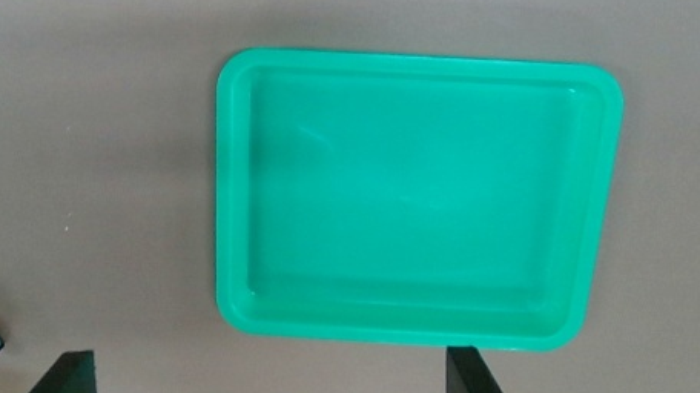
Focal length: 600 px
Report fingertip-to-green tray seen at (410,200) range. about 38.5 centimetres
